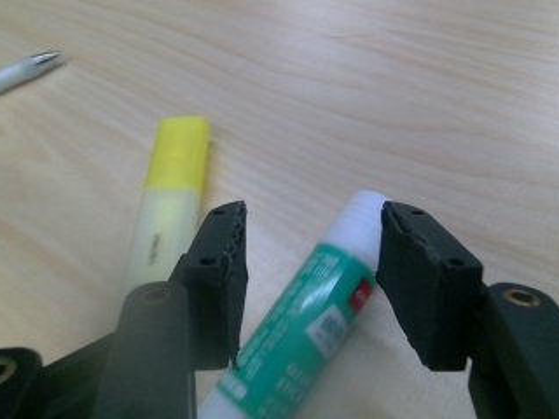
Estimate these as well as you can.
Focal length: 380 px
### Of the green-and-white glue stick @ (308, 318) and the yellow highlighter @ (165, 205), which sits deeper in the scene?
yellow highlighter

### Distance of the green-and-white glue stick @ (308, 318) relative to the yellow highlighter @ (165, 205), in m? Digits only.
0.075

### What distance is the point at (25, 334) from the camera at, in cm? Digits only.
15.0

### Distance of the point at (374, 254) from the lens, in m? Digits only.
0.126

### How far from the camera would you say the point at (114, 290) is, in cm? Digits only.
15.5

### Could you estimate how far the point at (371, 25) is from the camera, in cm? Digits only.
21.9

